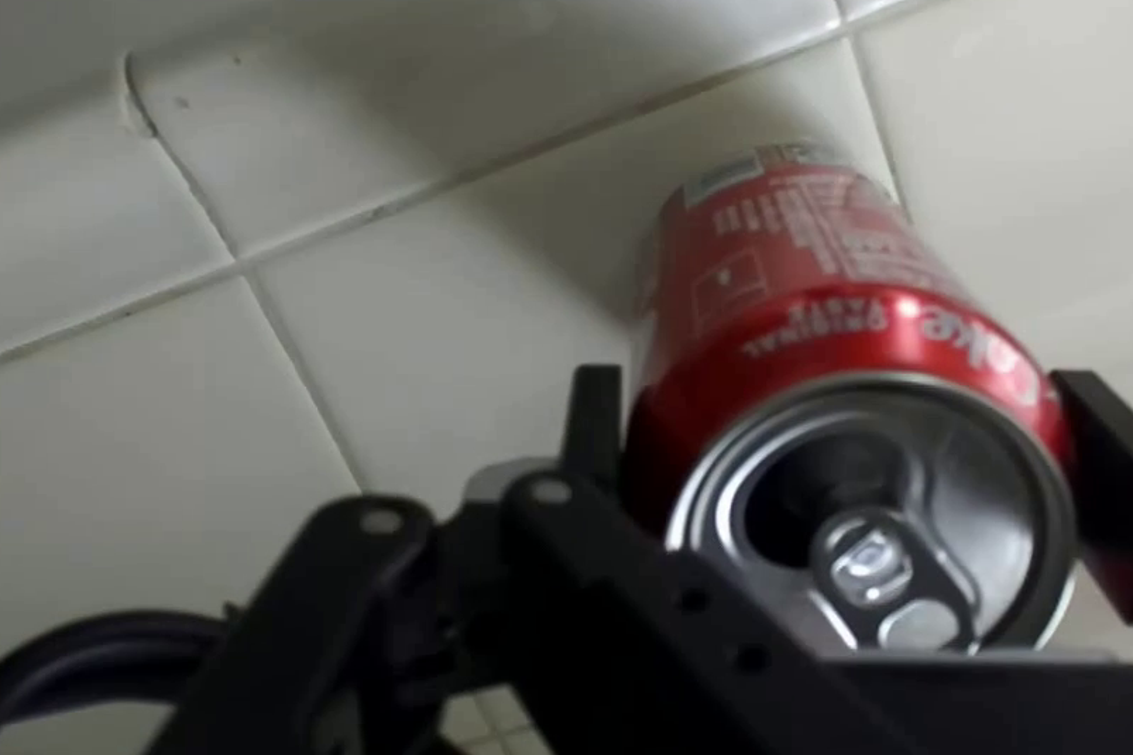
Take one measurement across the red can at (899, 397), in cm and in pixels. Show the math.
Physical span ≈ 5.7 cm
Opposite edges: (637, 397), (1056, 397)
Span in pixels = 1056 - 637 = 419 px
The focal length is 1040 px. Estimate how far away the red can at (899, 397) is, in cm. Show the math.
Distance = focal length * physical span / span in pixels = 1040 * 5.7 / 419 = 14.1 cm
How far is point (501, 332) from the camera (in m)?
0.253
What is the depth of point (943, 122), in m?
0.235
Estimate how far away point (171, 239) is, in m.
0.243
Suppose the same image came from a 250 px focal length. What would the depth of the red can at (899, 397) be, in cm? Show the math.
Distance = focal length * physical span / span in pixels = 250 * 5.7 / 419 = 3.4 cm
